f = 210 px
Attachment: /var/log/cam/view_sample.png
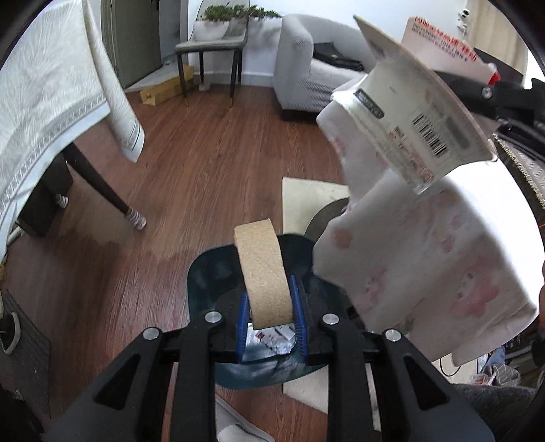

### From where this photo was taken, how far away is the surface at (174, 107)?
112 centimeters.

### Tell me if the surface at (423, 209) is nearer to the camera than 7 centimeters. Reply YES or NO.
NO.

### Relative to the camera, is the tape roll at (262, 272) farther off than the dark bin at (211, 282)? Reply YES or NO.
NO.

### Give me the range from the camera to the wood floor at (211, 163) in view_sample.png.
About 83 centimeters.

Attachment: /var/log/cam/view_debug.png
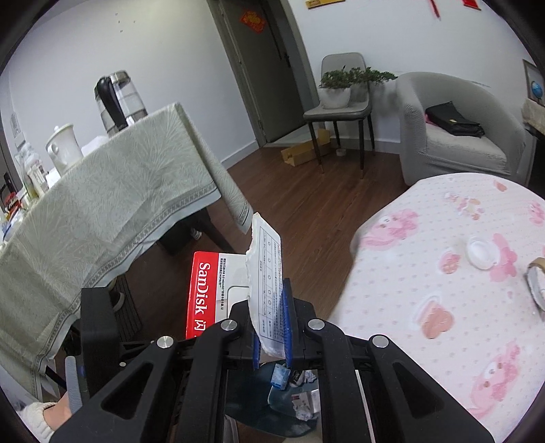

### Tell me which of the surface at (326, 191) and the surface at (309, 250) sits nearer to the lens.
That's the surface at (309, 250).

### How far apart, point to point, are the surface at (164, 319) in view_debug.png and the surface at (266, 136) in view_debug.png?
Roughly 213 centimeters.

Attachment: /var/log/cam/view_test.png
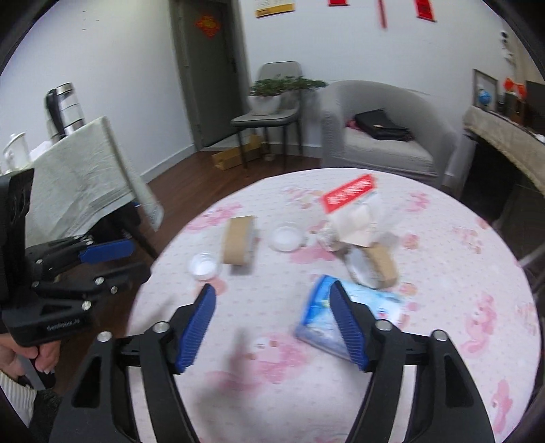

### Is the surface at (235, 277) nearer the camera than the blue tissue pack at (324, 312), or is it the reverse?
Going with the blue tissue pack at (324, 312).

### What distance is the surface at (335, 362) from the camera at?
I'd say 12 centimeters.

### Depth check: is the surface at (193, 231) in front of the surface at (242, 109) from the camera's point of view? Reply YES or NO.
YES.

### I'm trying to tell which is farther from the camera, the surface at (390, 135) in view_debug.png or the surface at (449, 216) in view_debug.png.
It would be the surface at (390, 135) in view_debug.png.

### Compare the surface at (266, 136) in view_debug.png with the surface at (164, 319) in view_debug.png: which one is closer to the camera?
The closer one is the surface at (164, 319) in view_debug.png.

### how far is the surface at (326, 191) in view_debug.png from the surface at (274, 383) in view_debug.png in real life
That's roughly 105 centimeters.

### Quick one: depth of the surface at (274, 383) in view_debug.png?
Around 51 centimeters.

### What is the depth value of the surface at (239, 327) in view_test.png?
I'd say 15 centimeters.

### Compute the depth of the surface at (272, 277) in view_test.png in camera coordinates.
I'd estimate 19 centimeters.

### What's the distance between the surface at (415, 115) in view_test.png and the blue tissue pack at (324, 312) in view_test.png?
They're about 129 centimeters apart.

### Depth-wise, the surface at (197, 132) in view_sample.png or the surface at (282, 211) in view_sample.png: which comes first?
The surface at (282, 211) in view_sample.png is nearer.

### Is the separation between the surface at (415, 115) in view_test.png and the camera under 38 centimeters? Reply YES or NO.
NO.

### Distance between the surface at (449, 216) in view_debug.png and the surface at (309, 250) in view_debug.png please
About 74 centimeters, straight-line.

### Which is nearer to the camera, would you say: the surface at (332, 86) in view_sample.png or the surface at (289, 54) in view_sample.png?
The surface at (289, 54) in view_sample.png is closest.

